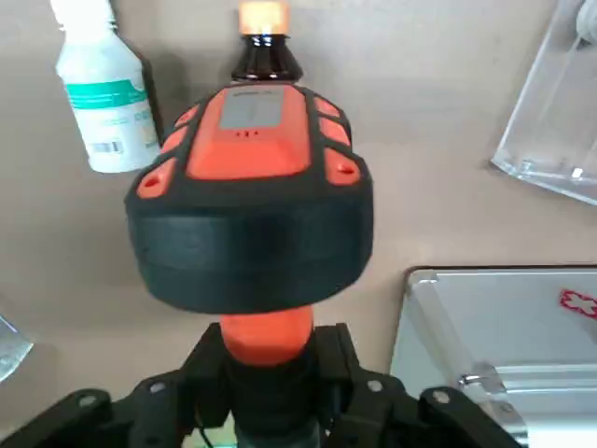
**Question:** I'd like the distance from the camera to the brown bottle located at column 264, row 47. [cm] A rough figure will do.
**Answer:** 21 cm

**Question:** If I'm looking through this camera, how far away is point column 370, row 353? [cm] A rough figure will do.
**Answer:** 38 cm

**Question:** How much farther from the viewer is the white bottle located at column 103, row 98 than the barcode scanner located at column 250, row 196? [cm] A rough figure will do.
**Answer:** 13 cm

